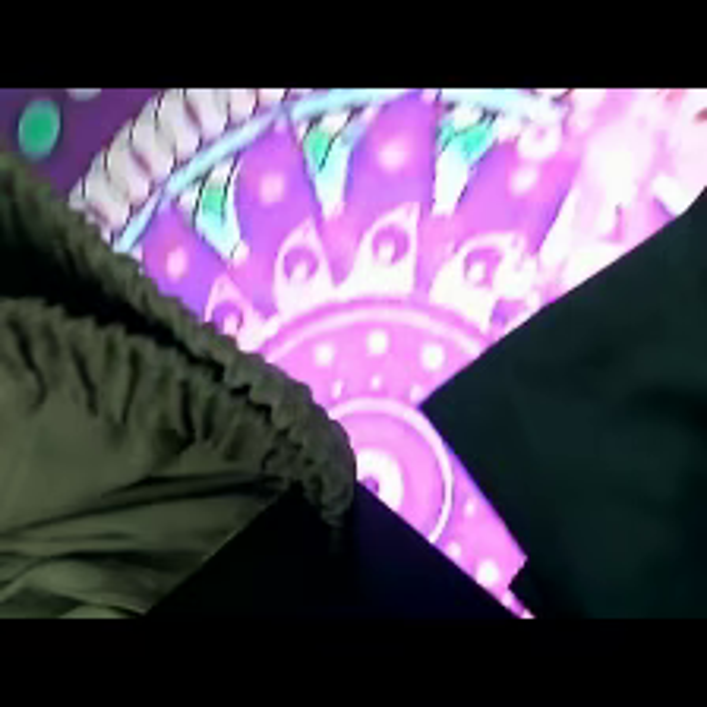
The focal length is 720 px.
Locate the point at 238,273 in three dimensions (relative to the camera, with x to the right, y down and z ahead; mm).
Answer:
(-30, -51, 310)

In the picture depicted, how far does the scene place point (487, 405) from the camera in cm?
27.0

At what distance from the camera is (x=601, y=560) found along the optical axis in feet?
0.831

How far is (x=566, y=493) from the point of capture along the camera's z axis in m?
0.258

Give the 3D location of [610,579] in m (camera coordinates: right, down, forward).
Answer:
(0.105, 0.065, 0.252)

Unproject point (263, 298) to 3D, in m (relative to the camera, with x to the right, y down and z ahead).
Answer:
(-0.019, -0.040, 0.306)

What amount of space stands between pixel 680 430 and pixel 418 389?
93mm

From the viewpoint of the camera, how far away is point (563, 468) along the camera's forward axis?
25.9 cm

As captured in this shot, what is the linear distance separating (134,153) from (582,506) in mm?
239

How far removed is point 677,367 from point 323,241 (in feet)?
0.461

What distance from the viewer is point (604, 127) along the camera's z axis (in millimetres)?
268

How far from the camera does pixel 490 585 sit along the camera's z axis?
0.274 m

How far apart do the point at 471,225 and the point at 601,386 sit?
0.258 ft

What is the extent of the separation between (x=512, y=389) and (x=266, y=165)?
139mm

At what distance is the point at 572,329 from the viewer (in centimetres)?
26.0

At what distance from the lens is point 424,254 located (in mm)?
286

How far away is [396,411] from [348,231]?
7.6cm

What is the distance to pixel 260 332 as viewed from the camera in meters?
0.306
